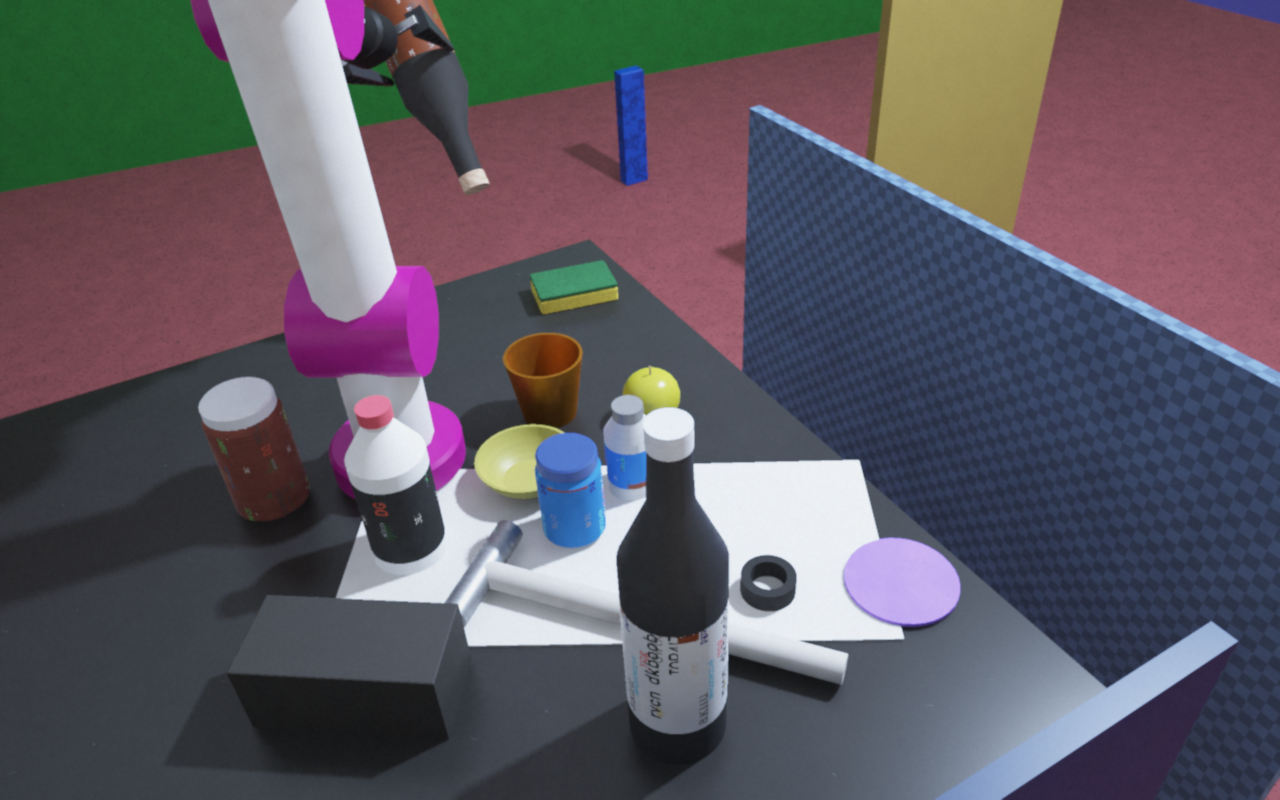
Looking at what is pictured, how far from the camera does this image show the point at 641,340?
46.30 inches

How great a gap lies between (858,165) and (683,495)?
2.620 ft

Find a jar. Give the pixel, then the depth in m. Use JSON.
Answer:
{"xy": [254, 448], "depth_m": 0.892}

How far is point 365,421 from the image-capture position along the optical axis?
0.799 metres

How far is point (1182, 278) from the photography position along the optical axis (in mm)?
2751

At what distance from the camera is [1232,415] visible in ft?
2.957

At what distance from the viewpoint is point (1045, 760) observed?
588mm

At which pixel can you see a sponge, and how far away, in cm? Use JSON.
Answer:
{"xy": [573, 287], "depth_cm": 123.3}

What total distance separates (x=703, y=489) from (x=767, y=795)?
326 millimetres

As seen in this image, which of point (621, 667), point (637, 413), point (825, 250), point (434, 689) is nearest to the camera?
point (434, 689)

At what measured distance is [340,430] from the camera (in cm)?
100.1

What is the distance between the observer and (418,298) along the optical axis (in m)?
0.883

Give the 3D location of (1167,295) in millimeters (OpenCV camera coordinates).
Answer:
(1474, -292, 2685)

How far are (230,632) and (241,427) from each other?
18.2 centimetres

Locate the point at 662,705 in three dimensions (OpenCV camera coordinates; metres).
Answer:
(0.016, 0.217, 0.681)

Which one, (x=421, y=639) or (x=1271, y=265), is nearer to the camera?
(x=421, y=639)

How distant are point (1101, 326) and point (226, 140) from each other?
141.78 inches

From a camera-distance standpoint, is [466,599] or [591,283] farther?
[591,283]

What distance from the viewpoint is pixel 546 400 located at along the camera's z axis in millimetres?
1013
